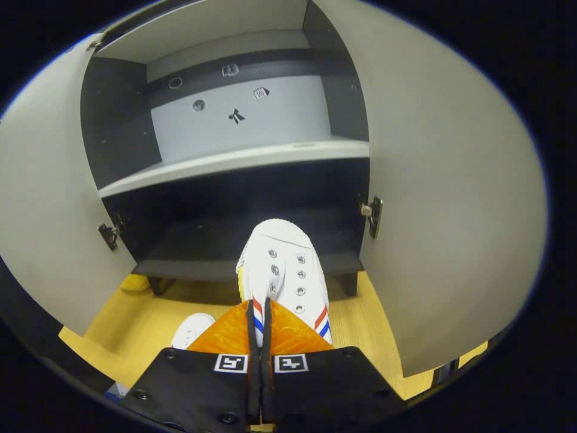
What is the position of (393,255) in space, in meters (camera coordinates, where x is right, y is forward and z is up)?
(0.122, 0.191, -0.049)

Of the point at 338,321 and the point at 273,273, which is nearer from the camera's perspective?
the point at 273,273

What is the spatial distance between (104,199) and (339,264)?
44.4 cm

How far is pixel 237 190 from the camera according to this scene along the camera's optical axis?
0.492m

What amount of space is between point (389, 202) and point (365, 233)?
0.295 ft

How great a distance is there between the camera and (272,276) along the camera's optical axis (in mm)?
140

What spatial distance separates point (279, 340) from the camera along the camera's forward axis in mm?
81

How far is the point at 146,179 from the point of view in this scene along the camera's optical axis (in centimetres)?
22.2

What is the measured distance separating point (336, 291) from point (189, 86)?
0.674m

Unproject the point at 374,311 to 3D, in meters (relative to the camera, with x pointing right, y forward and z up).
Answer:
(0.181, 0.316, -0.211)

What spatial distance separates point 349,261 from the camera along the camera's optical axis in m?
0.298

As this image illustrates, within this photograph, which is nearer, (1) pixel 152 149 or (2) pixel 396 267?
(2) pixel 396 267

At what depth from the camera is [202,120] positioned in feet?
1.319

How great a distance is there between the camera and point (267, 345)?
74mm

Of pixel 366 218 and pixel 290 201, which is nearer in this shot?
pixel 366 218

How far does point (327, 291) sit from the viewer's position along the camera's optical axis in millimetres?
378

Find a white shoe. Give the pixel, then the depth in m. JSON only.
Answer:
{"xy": [282, 270], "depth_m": 0.151}

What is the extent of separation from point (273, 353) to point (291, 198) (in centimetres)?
45.5
